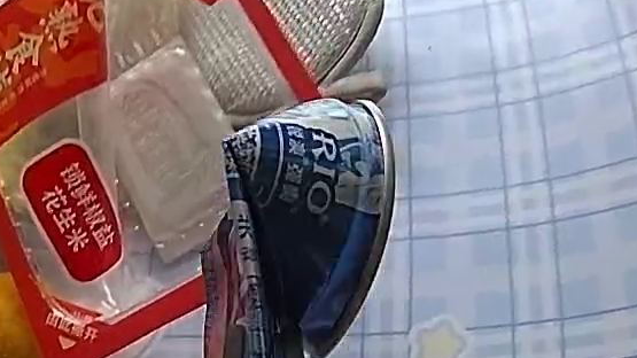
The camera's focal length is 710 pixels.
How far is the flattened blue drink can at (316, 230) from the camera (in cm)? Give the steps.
Real size: about 2.2 cm
Opposite edges: (257, 247), (393, 209)
Apparent size = sqrt((393 - 257)^2 + (247 - 209)^2) = 141 px
Distance from the camera = focal length * real size / apparent size = 710 * 2.2 / 141 = 11.1 cm
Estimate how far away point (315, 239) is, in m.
0.106
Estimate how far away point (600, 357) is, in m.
0.193
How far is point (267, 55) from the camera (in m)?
0.226
